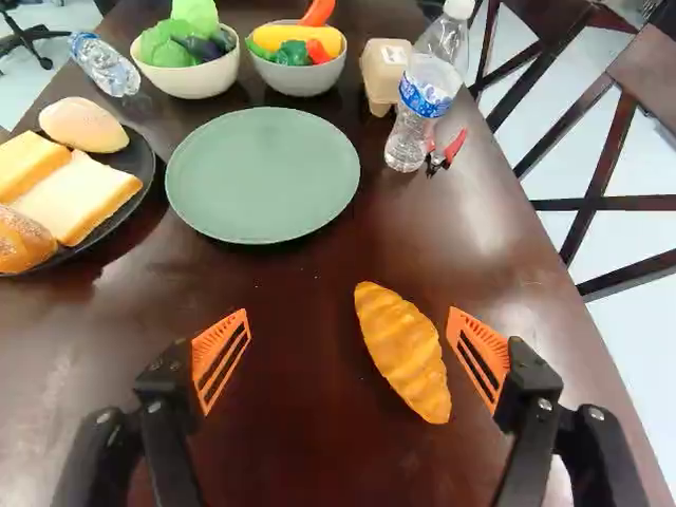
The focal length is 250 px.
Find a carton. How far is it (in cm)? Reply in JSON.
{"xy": [385, 74], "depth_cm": 39.0}
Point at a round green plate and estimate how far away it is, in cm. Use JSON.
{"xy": [263, 174], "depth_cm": 35.4}
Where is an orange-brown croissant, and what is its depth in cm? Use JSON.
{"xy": [404, 354], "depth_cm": 21.7}
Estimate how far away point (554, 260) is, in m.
0.325
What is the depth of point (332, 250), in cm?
31.1
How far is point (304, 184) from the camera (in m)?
0.350
